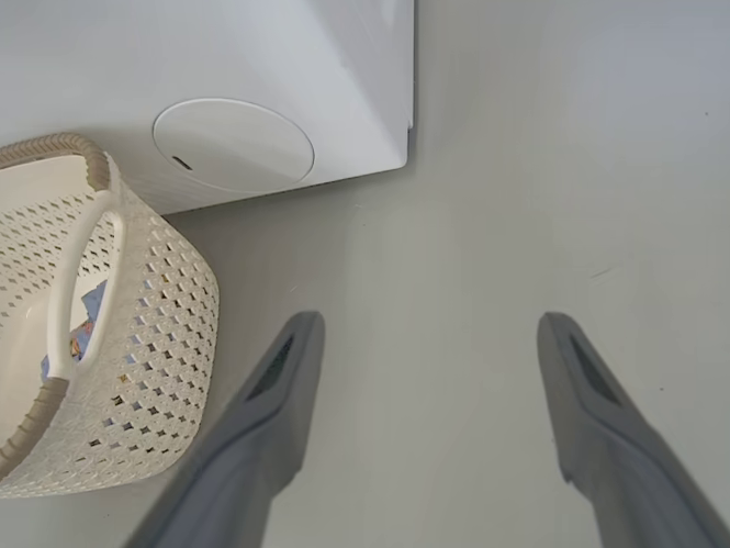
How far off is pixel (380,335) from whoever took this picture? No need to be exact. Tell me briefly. Estimated at 37 centimetres.
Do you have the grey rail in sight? no
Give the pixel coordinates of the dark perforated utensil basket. I can't find the dark perforated utensil basket in this picture.
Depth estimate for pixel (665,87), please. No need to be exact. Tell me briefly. About 35 centimetres.
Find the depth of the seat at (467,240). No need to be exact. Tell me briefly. I can't see the seat here.
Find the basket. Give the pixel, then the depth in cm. (150,287), 34 centimetres
